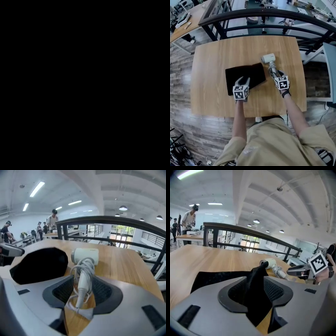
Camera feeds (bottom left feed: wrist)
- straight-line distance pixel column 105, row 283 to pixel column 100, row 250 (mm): 320
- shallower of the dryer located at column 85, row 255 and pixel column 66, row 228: dryer located at column 85, row 255
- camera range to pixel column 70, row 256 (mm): 305
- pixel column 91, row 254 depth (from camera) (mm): 204
